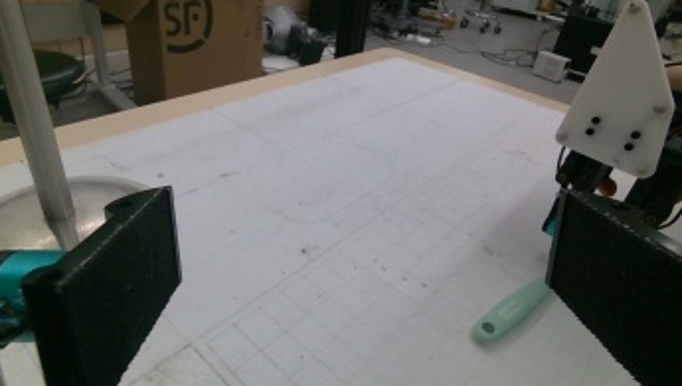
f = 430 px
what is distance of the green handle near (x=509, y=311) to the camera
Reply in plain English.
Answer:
In this image, the depth of the green handle near (x=509, y=311) is roughly 11.4in.
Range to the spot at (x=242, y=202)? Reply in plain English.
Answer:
The range from the camera to the spot at (x=242, y=202) is 14.0in.
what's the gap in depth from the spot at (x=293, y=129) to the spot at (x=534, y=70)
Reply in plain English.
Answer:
The difference in camera distance, the spot at (x=534, y=70) minus the spot at (x=293, y=129), is 103.6in.
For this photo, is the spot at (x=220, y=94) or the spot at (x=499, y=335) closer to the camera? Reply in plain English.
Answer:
In the depth comparison of the spot at (x=220, y=94) and the spot at (x=499, y=335), the closer one is the spot at (x=499, y=335).
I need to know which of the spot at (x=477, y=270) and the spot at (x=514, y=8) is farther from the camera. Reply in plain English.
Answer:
Between the spot at (x=514, y=8) and the spot at (x=477, y=270), the one that lies farther from the camera is the spot at (x=514, y=8).
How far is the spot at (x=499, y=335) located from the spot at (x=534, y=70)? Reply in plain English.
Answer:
The Euclidean distance from the spot at (x=499, y=335) to the spot at (x=534, y=70) measures 128.7in.
